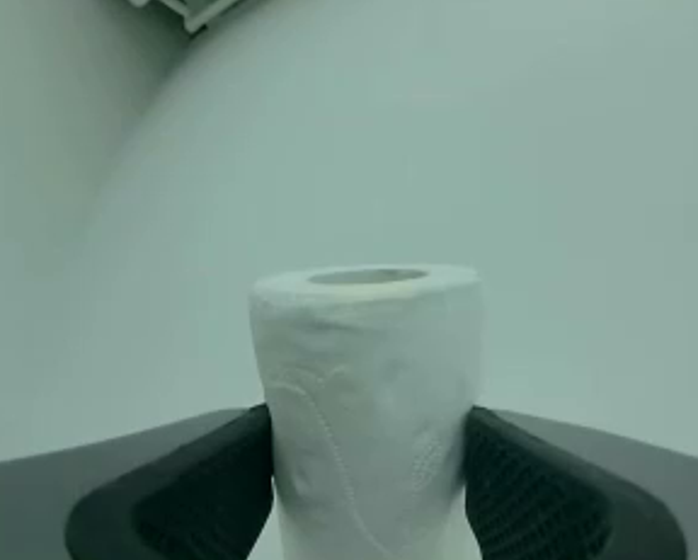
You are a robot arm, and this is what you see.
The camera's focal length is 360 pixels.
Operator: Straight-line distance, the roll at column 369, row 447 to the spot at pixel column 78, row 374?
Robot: 69 cm.
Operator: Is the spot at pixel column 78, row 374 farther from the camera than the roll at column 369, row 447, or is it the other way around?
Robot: The spot at pixel column 78, row 374.
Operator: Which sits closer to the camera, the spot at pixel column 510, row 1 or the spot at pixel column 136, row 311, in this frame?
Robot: The spot at pixel column 510, row 1.
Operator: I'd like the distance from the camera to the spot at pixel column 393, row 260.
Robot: 32 cm.
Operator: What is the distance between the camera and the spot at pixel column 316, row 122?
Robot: 48 cm.
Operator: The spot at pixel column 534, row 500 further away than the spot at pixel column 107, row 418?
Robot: No.
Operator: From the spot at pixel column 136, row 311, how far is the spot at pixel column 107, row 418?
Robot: 16 cm.
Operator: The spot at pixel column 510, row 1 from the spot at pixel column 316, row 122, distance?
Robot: 32 cm.
